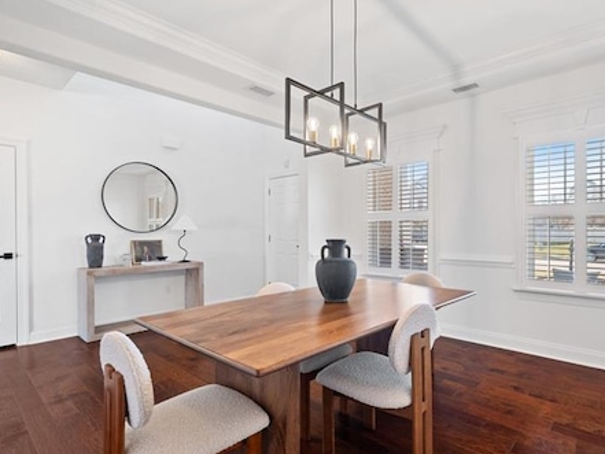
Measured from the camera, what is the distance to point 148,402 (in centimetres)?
125

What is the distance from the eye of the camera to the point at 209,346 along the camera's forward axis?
1.45 m

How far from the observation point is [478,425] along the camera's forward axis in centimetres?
212

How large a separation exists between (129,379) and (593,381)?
321 centimetres

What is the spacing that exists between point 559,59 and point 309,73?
2.18 metres

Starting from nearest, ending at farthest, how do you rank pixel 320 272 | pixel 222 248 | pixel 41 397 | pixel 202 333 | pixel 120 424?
1. pixel 120 424
2. pixel 202 333
3. pixel 320 272
4. pixel 41 397
5. pixel 222 248

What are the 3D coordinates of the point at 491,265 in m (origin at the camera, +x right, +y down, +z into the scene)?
(1.93, 0.39, 3.52)

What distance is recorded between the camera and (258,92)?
3.69 m

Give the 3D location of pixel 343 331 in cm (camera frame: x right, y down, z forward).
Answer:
(19, 46, 161)

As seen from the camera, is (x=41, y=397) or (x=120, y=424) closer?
(x=120, y=424)

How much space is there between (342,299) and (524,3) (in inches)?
92.1

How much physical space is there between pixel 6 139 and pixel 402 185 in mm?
4194

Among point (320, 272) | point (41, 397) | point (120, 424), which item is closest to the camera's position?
point (120, 424)

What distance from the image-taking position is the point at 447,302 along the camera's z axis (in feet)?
7.12

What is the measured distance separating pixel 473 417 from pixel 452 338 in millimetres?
1645

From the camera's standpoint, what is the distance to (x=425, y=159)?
4.01m

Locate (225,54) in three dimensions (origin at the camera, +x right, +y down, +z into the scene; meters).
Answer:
(-0.63, -1.46, 3.16)

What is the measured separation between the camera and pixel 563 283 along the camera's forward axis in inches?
121

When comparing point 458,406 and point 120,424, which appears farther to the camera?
point 458,406

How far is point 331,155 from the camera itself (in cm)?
489

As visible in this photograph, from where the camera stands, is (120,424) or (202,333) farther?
(202,333)

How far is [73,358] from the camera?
3.57 meters

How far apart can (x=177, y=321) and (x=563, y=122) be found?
137 inches
